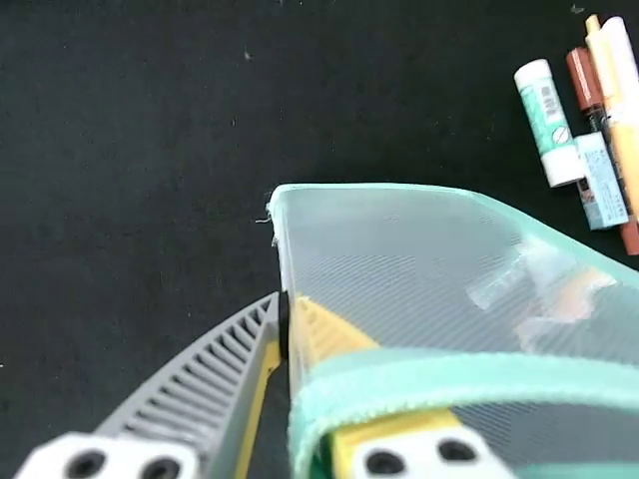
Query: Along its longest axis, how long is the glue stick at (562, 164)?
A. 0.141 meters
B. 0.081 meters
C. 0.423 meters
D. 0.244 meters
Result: B.
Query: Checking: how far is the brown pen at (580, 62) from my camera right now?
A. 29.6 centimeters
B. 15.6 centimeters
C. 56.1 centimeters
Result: A.
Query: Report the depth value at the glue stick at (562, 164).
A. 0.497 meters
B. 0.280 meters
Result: B.
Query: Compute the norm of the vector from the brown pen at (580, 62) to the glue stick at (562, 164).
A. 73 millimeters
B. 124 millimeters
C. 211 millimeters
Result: A.
